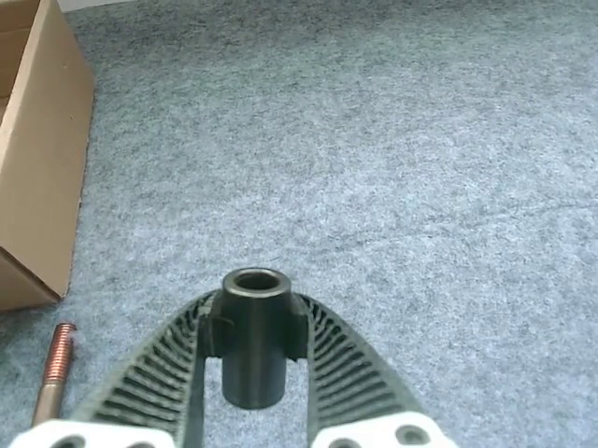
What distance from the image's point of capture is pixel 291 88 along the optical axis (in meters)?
0.301

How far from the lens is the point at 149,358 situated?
9.3 cm

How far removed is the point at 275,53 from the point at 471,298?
0.227 metres

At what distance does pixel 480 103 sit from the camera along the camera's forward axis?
28.1 cm

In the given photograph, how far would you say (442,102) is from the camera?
11.18 inches

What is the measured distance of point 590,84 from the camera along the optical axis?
28.3 cm

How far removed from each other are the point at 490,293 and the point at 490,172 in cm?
7.8

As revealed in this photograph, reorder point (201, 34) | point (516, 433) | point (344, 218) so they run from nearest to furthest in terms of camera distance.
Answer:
point (516, 433) < point (344, 218) < point (201, 34)

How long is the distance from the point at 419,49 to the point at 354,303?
21.0 cm

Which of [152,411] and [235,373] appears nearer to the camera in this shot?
[152,411]

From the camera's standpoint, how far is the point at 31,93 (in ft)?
0.705

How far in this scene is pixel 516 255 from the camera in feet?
0.707

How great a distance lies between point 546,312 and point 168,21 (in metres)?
0.348

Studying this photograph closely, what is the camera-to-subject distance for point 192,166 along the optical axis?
0.264m

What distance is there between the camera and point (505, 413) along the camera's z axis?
175 mm

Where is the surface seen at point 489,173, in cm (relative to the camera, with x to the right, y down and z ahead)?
(11.4, -2.5, 24.7)

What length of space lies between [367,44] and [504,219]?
174 millimetres

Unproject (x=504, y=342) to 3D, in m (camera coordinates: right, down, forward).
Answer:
(0.095, 0.057, 0.191)

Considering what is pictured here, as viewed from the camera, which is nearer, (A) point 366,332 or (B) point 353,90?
(A) point 366,332

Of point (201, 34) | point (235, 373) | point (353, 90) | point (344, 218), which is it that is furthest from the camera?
point (201, 34)

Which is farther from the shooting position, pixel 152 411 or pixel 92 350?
pixel 92 350

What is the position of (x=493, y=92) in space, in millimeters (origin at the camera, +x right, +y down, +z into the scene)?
(134, -82, 285)

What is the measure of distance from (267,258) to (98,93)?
192 mm
